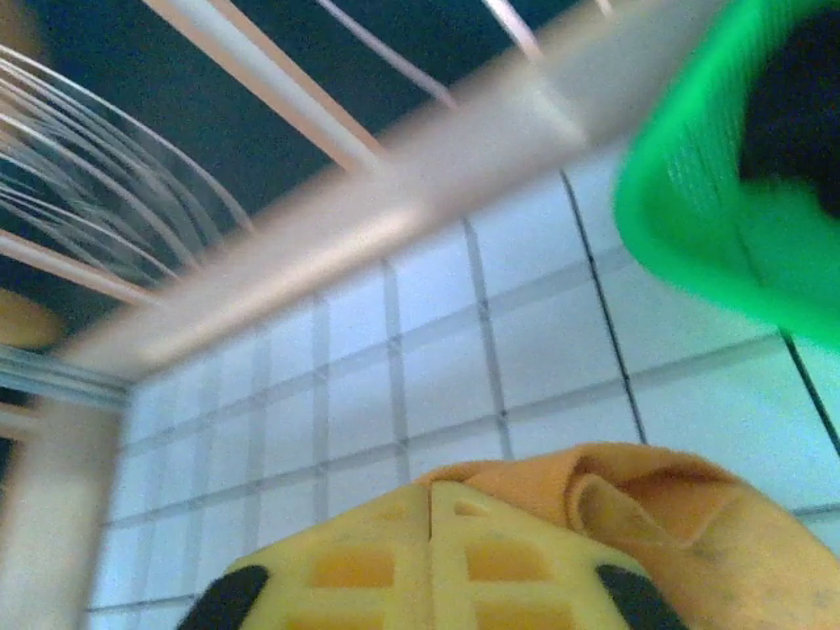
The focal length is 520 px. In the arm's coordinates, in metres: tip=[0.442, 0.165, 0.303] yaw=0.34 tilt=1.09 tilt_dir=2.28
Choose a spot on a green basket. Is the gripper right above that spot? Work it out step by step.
Green basket: pixel (754, 248)
Where the gripper would land: (716, 574)
Gap right in the picture ≈ 0.075 m
Gap up in the picture ≈ 0.192 m
Picture right, in the arm's axes = (cos(yaw), sin(yaw)) = (cos(0.34), sin(0.34)) = (0.943, 0.333)
Picture up, in the arm's axes = (-sin(yaw), cos(yaw)) = (-0.333, 0.943)
Move = gap right × picture right + gap up × picture up = 0.075 × (0.943, 0.333) + 0.192 × (-0.333, 0.943) = (0.007, 0.206) m
Goal = tip + move = (0.442, 0.165) + (0.007, 0.206) = (0.449, 0.371) m
Length of the move = √(0.007² + 0.206²) = 0.206 m
Lined up (within 0.02 m)? 0.206 ≥ 0.02, so no
